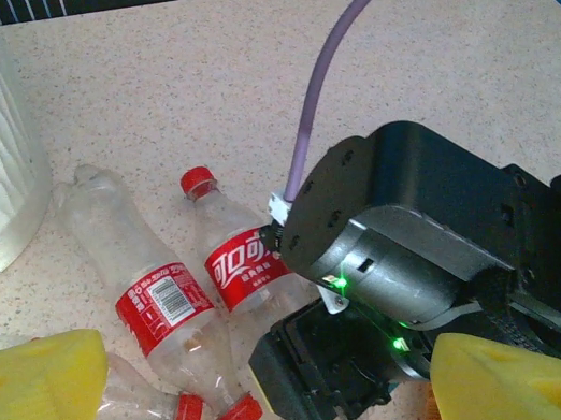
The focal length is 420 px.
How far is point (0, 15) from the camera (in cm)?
48.6
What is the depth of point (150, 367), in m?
0.306
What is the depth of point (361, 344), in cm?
22.4
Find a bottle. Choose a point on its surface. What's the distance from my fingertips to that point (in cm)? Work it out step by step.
Where the fingertips would meet: at (266, 355), depth: about 9.3 cm
Bottle: at (178, 330), depth: about 29.6 cm
Forward = object depth - fingertip depth = 29.6 - 9.3 = 20.3 cm
Right of the fingertips: about -5.9 cm
Down from the fingertips: about 5.7 cm
Straight-line distance = sqrt(forward^2 + right^2 + down^2) = sqrt(20.3^2 + (-5.9)^2 + 5.7^2) = 21.9 cm
